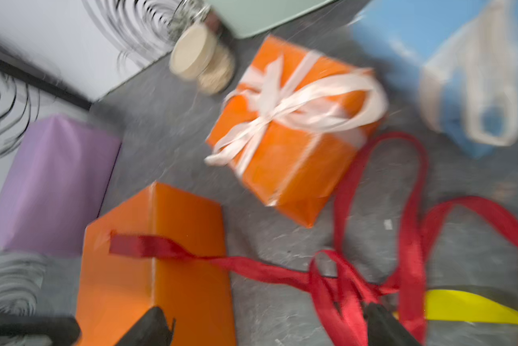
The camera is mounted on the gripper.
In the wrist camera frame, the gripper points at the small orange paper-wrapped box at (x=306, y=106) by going up.
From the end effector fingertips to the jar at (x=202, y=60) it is 36 centimeters.
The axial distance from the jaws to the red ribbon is 11 centimeters.
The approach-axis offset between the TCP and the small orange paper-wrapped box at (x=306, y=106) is 17 centimeters.
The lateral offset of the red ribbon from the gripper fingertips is 7 centimeters right.
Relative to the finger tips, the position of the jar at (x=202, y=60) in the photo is higher.
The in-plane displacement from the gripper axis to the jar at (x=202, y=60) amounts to 9 centimeters left and 4 centimeters up.
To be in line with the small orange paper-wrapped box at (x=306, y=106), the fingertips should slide 3 centimeters right.
